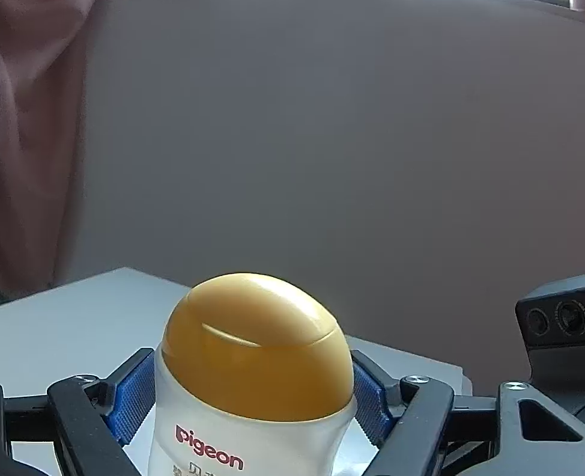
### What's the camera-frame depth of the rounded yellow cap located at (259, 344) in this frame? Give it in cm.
about 10.8cm

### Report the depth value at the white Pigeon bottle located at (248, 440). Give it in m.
about 0.102m

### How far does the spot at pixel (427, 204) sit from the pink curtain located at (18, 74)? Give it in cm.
about 101.5cm

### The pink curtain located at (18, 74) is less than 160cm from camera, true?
yep

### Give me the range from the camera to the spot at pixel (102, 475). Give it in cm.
about 6.3cm

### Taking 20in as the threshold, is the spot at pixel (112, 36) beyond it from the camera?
yep

